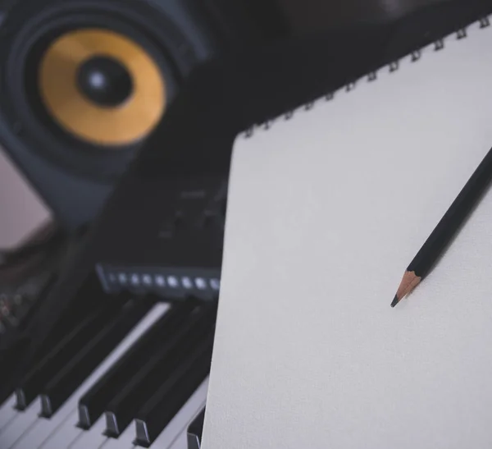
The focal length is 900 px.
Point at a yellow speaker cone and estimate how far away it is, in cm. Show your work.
Pixel: (107, 101)
Edges: (44, 53), (157, 121)
Apparent span = sqrt((157 - 44)^2 + (121 - 53)^2) = 132 px
Real span: about 9.5 cm
Depth = focal length * real span / apparent span = 900 * 9.5 / 132 = 64.8 cm
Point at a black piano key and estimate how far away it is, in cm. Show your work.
Pixel: (156, 371)
Edges: (105, 433), (213, 307)
Apparent span = sqrt((213 - 105)^2 + (433 - 307)^2) = 166 px
Real span: about 8.4 cm
Depth = focal length * real span / apparent span = 900 * 8.4 / 166 = 45.5 cm
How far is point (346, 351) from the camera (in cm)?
37.9
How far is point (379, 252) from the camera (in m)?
0.396
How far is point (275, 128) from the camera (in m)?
0.494
